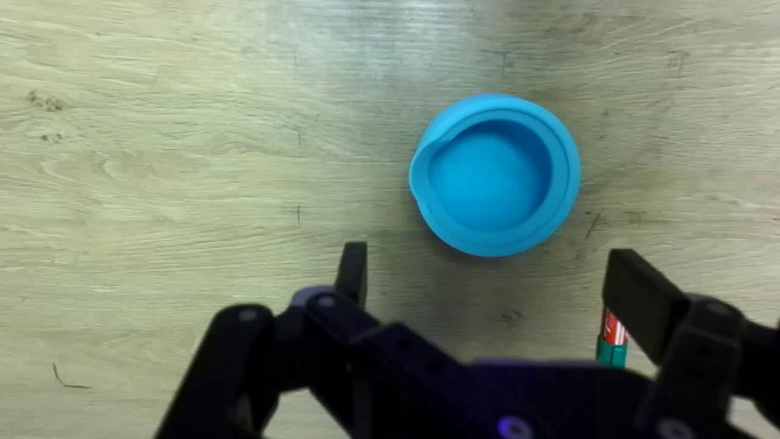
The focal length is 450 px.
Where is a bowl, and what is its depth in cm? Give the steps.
Pixel: (494, 168)
Opposite edges: (416, 150), (573, 202)
Size in the image = sqrt((573 - 416)**2 + (202 - 150)**2) = 165 px
Physical size ~ 10.2 cm
Distance = focal length * physical size / size in the image = 450 * 10.2 / 165 = 27.8 cm
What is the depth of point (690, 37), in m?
0.313
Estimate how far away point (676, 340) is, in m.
0.095
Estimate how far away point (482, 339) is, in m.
0.403
